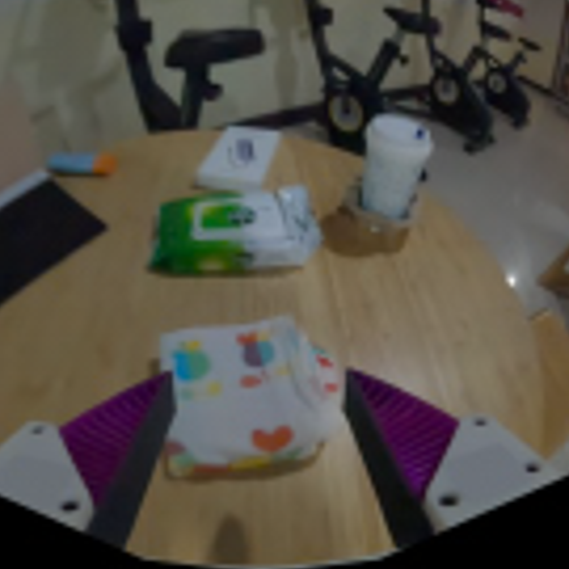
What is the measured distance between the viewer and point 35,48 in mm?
1187

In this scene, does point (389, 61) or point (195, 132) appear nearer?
point (195, 132)

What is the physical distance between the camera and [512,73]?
2958mm

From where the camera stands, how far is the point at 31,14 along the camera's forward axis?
1042 mm

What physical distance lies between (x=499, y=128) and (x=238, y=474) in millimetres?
4020

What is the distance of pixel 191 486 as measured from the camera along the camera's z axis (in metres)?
0.279

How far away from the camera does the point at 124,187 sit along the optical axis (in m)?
0.560

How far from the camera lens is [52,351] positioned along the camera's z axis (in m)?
0.348

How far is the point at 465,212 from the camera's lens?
6.695 feet

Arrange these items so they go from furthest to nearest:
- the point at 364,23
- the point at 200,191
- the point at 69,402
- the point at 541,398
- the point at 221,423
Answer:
1. the point at 364,23
2. the point at 200,191
3. the point at 541,398
4. the point at 69,402
5. the point at 221,423

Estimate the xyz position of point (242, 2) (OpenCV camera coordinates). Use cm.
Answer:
(-22.6, -164.5, 169.2)

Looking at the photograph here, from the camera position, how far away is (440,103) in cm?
270.6

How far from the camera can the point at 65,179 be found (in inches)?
22.45

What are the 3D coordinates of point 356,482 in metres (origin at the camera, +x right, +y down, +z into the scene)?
(0.066, 0.179, 0.292)

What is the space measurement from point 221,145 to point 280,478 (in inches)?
20.97

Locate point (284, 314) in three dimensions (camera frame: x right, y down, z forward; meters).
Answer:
(0.000, 0.034, 0.418)

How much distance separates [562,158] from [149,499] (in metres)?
4.273

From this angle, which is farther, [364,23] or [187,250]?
[364,23]

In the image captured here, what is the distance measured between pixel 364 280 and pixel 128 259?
30.6 centimetres

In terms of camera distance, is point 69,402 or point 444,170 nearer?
point 69,402

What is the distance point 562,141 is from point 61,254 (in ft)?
16.086

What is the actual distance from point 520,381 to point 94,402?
1.537 feet

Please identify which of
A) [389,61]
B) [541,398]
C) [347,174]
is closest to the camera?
[541,398]
